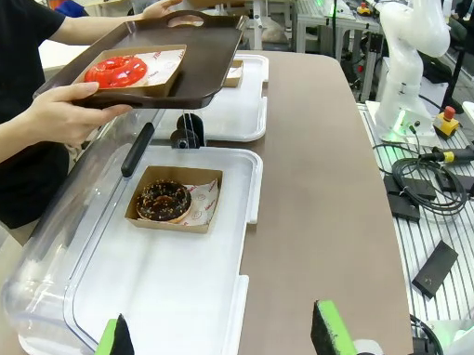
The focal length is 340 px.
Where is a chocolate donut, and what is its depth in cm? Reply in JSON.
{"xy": [164, 201], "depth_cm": 56.0}
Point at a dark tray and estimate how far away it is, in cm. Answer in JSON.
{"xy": [212, 42], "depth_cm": 56.0}
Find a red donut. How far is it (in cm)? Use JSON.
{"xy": [117, 71], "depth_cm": 43.6}
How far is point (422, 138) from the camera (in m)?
0.851
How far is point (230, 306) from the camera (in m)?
0.432
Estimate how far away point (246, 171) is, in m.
0.615
